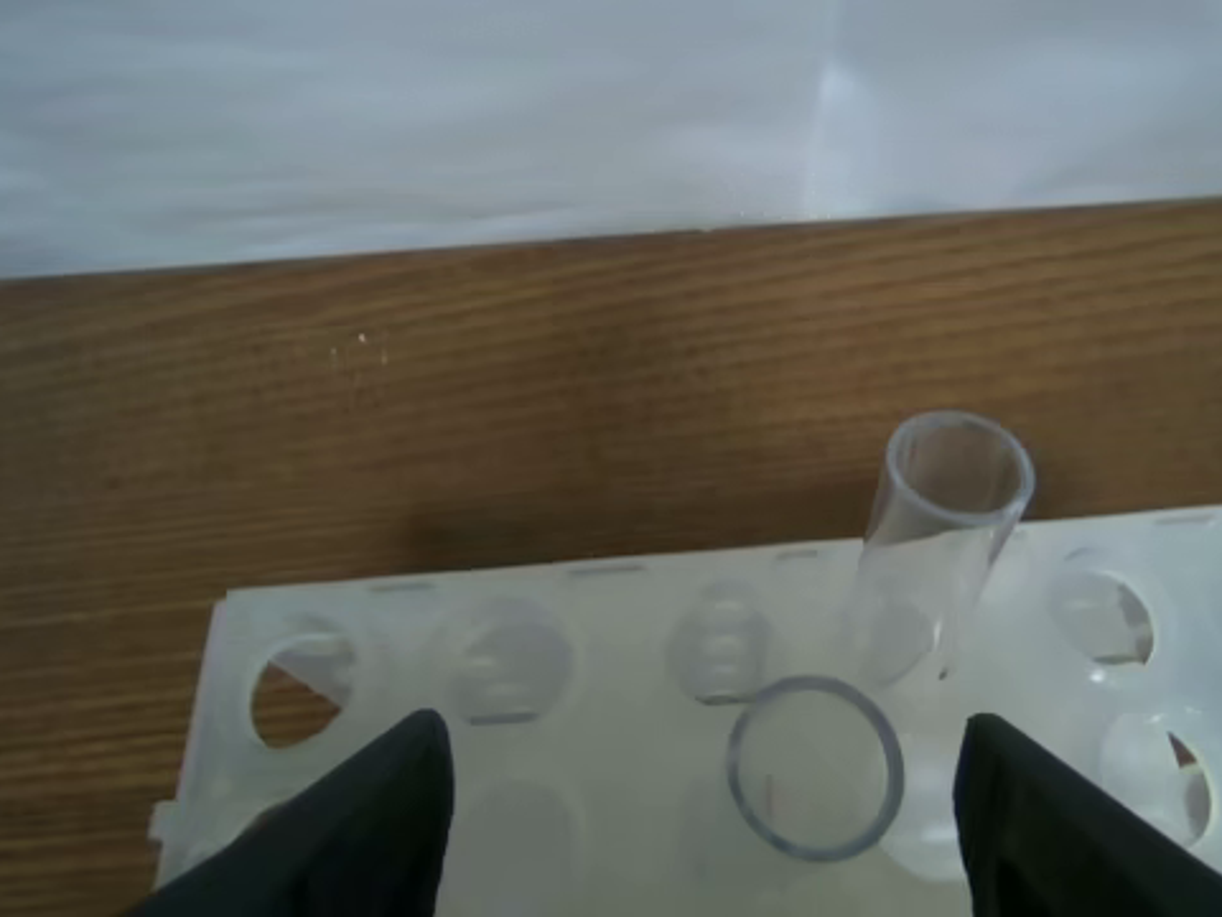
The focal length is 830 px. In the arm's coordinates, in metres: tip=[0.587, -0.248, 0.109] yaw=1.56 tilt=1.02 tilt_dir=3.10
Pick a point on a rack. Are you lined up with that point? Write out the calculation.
Rack: pixel (617, 742)
Where the gripper would land if lowered vertically: (699, 791)
Gap right in the picture ≈ -0.012 m
Gap up in the picture ≈ 0.006 m
Picture right, in the arm's axes = (cos(yaw), sin(yaw)) = (cos(1.56), sin(1.56)) = (0.011, 1.000)
Picture up, in the arm's axes = (-sin(yaw), cos(yaw)) = (-1.000, 0.011)
Move = gap right × picture right + gap up × picture up = -0.012 × (0.011, 1.000) + 0.006 × (-1.000, 0.011) = (-0.006, -0.012) m
Goal = tip + move = (0.587, -0.248) + (-0.006, -0.012) = (0.581, -0.260) m
Length of the move = √((-0.006)² + (-0.012)²) = 0.013 m
Lined up (within 0.02 m)? 0.013 < 0.02, so yes
